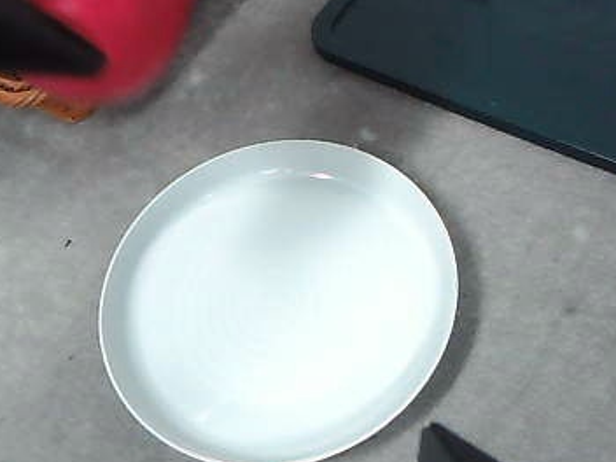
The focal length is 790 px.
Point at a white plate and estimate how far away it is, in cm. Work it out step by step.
Pixel: (279, 307)
Endpoints: (114, 386), (441, 222)
Size in the image = √((441 − 114)² + (386 − 222)²) = 366 px
Actual size ≈ 18.3 cm
Distance from the camera = focal length × actual size / size in the image = 790 × 18.3 / 366 = 39.5 cm
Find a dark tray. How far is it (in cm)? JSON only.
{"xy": [571, 23], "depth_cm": 43.5}
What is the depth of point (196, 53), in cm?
51.9
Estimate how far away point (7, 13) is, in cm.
26.0
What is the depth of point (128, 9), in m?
0.27
